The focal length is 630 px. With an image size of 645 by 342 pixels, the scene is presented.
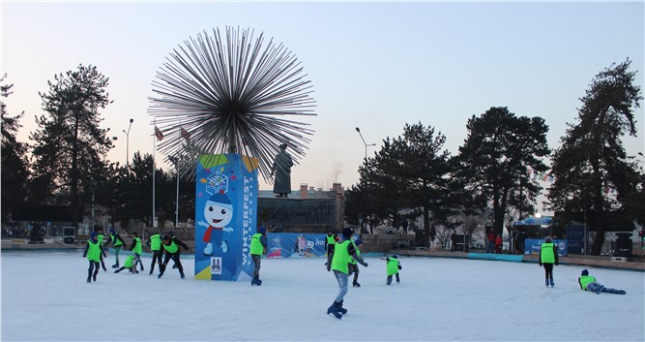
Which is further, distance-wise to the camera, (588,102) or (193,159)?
(588,102)

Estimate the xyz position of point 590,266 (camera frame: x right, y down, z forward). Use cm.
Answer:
(1379, 493, 3225)

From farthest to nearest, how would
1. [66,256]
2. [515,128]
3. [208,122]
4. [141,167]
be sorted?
[141,167], [515,128], [66,256], [208,122]

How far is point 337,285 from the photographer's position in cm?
1991

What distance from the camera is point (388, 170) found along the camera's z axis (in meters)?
53.6

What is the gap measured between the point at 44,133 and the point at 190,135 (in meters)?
45.0

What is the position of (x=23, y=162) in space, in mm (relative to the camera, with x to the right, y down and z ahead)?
(-26525, -773, 55594)

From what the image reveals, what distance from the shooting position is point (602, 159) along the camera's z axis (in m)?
41.0

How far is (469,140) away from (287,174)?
15427 millimetres

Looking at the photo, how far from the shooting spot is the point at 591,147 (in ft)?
130

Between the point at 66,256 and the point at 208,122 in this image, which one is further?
the point at 66,256

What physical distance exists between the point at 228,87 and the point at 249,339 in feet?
36.1

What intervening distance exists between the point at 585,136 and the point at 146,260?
2875cm

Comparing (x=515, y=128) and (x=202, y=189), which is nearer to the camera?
(x=202, y=189)

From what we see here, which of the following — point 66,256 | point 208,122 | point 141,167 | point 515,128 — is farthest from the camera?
point 141,167

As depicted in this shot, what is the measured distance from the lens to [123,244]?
22141mm

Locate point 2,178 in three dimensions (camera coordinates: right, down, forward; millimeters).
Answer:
(-25251, 610, 49406)

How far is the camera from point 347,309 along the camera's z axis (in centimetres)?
1386

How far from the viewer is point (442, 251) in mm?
45375

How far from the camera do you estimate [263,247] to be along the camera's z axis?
19.7 meters

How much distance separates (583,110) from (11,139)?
45114mm

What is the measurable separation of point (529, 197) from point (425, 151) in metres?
9.65

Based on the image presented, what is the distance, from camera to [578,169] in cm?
4103
